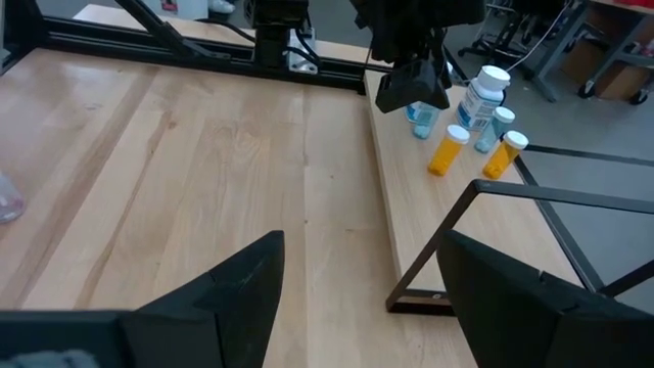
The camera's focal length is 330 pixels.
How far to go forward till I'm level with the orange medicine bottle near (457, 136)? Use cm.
27 cm
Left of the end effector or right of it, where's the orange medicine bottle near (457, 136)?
right
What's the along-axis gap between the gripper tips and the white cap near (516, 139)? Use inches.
11 in
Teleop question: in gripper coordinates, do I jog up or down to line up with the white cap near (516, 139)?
down
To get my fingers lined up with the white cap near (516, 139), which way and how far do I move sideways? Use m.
right: 0.21 m
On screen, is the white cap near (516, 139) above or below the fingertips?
above
